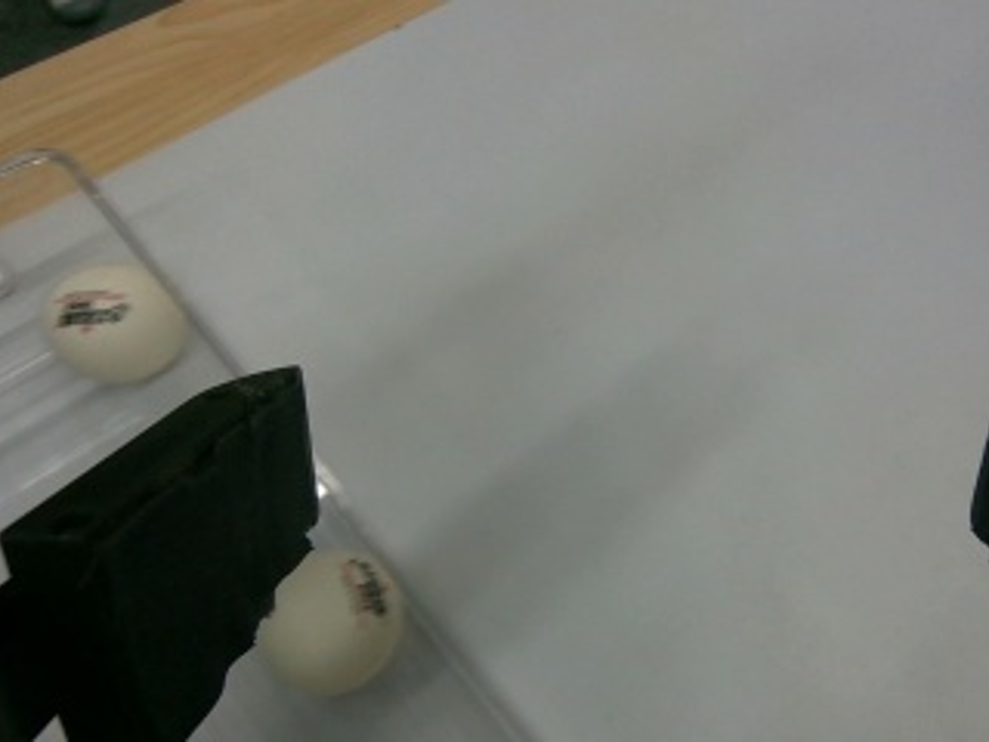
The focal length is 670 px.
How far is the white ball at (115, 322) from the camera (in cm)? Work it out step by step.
Real size ≈ 3.8 cm
Opposite edges: (115, 267), (115, 381)
Apparent size = 381 − 267 = 114 px
Depth = focal length × real size ÷ apparent size = 670 × 3.8 ÷ 114 = 22.3 cm
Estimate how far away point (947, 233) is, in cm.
30.7
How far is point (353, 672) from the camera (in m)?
0.195
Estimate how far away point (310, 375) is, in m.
0.249
